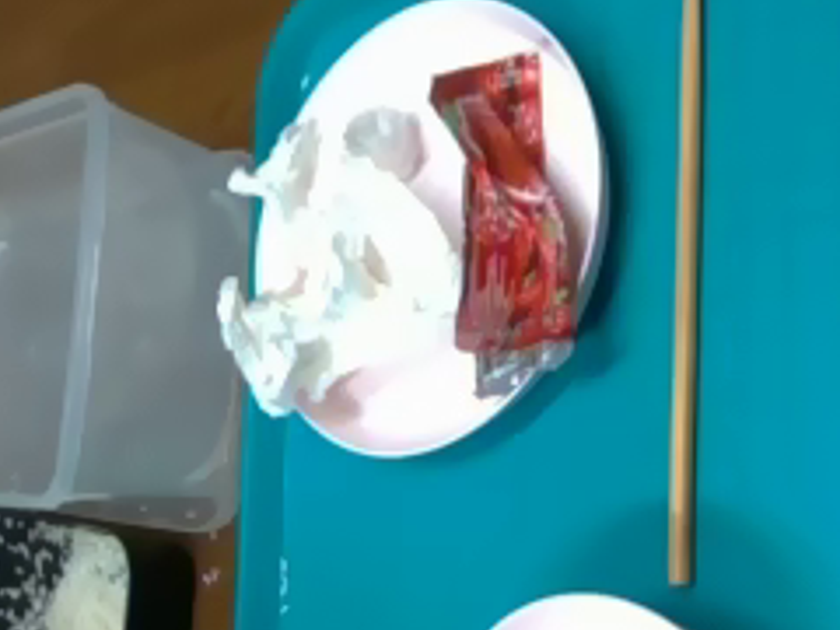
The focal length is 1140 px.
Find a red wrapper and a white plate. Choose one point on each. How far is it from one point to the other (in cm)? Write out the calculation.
Red wrapper: pixel (523, 260), depth: about 40.8 cm
White plate: pixel (397, 411), depth: about 47.3 cm
Difference in the image plane: about 6.9 cm
Depth difference = 47.3 - 40.8 = 6.5 cm
Straight-line distance = sqrt(difference in the image plane^2 + depth difference^2) = sqrt(6.9^2 + 6.5^2) = 9.5 cm
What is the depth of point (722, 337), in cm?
38.0
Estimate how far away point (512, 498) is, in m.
0.435
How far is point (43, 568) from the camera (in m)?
0.660
